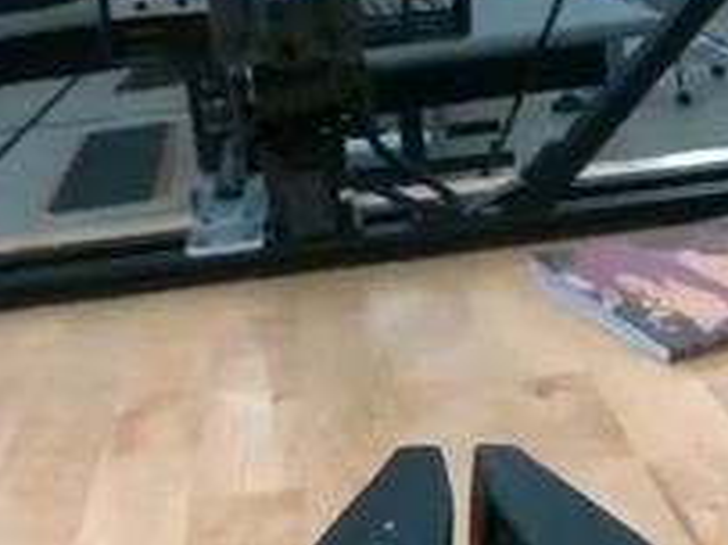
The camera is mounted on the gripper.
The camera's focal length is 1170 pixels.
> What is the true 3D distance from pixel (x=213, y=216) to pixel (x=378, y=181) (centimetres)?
Approximately 12.1 centimetres.
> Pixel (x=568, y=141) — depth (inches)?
It's about 30.3 inches away.
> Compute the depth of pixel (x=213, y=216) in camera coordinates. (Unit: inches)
Somewhere near 32.9 inches.
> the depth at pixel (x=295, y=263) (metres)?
Approximately 0.782 metres.
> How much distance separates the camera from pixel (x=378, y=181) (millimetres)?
828 millimetres, roughly.
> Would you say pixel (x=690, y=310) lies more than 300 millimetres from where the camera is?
yes
